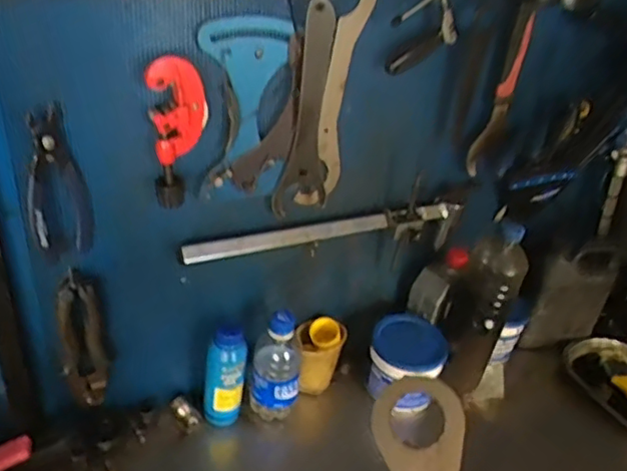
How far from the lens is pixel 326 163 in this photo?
0.74 meters

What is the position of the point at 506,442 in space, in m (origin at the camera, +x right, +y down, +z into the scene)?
(0.275, 0.295, 0.885)

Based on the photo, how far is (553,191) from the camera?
0.90m

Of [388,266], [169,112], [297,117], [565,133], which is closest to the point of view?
[169,112]

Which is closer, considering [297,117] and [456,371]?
[297,117]

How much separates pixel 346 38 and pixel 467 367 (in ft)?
1.65

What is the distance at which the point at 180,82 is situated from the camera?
1.893 ft

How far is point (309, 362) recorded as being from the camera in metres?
0.84

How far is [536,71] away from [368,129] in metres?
0.32

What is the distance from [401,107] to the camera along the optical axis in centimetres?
75.0

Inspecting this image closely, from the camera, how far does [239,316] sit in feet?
2.53

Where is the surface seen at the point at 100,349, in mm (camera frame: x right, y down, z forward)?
(-239, 128, 698)

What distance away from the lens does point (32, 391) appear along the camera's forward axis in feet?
2.29

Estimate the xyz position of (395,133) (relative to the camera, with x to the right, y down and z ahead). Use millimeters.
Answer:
(100, -125, 761)

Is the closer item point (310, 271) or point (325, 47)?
point (325, 47)

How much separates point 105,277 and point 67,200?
10.9cm

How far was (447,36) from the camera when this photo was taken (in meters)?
0.70

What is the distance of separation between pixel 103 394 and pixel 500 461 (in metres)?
0.55

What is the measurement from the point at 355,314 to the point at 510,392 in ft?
0.85

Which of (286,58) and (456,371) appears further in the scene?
(456,371)

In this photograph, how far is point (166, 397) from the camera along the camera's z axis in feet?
2.73

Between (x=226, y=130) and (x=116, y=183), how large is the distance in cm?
12.4

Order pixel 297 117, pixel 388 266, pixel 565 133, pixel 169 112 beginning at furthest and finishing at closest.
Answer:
pixel 388 266 > pixel 565 133 > pixel 297 117 > pixel 169 112
